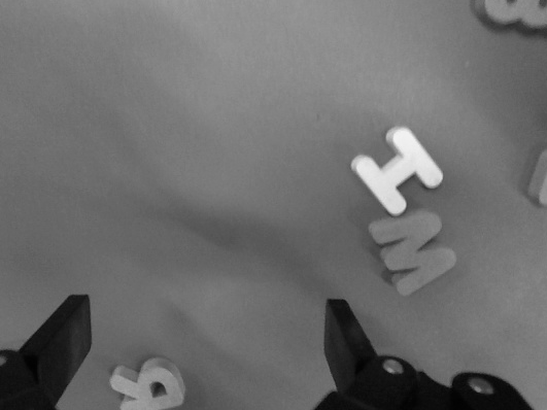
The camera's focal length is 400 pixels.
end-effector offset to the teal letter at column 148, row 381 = left by 34 mm, down by 51 mm, forward by 35 mm
